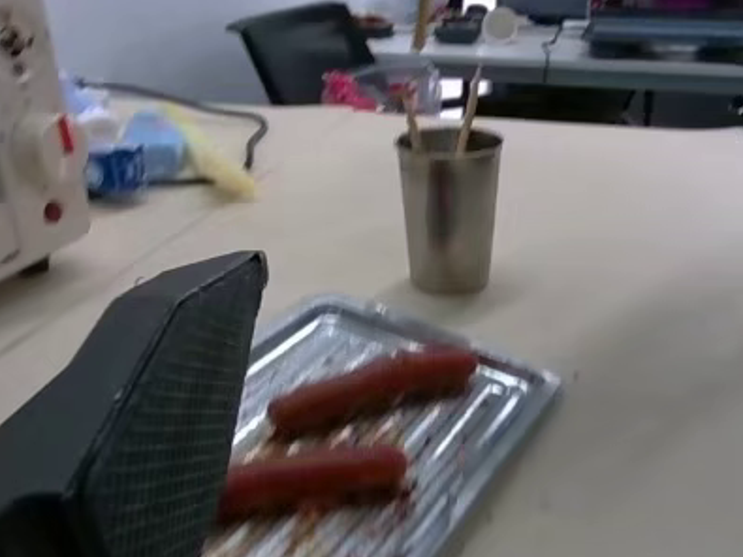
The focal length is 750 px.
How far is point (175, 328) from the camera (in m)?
0.07
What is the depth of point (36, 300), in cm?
41.0
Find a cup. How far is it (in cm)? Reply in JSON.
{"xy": [450, 190], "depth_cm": 40.1}
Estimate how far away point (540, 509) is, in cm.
25.6
